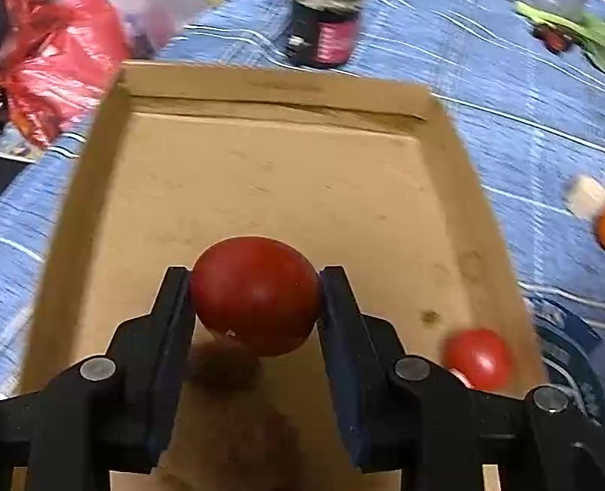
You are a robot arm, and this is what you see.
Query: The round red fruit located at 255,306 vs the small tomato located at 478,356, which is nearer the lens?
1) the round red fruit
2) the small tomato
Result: 1
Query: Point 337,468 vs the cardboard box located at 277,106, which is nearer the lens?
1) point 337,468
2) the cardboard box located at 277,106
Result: 1
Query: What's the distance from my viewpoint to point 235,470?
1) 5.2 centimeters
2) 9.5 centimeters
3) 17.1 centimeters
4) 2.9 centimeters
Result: 3
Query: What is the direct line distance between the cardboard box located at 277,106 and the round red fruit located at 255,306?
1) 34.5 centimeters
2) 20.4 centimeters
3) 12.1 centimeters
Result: 2
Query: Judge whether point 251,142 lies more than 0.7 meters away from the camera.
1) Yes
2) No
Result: 2
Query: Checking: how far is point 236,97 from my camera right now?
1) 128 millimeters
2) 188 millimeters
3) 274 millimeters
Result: 3
